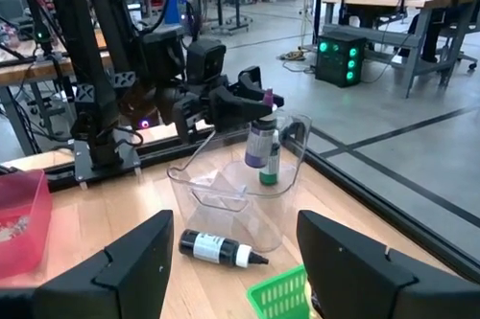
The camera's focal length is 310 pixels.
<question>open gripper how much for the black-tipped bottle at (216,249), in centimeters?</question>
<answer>3.2 cm</answer>
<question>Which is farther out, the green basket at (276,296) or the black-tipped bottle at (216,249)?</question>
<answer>the black-tipped bottle</answer>
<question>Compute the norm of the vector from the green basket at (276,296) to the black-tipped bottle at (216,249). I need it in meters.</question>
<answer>0.100 m</answer>
